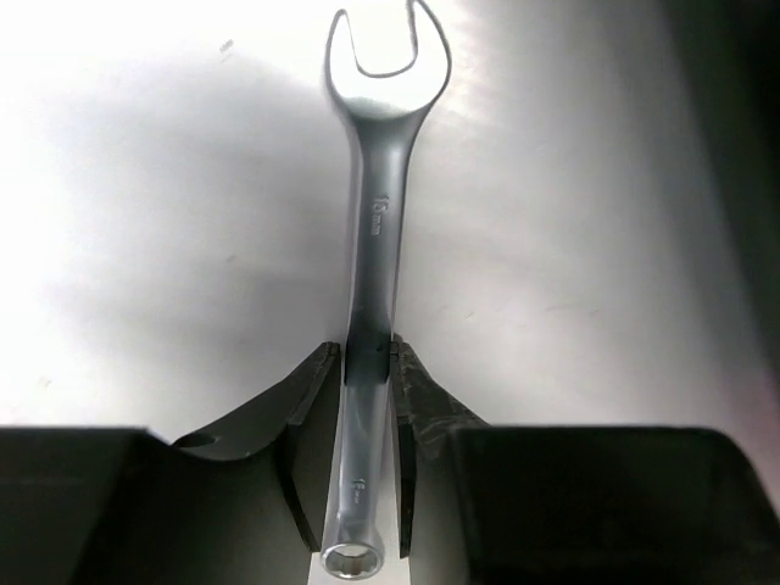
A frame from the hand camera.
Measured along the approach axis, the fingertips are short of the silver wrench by 30 mm.
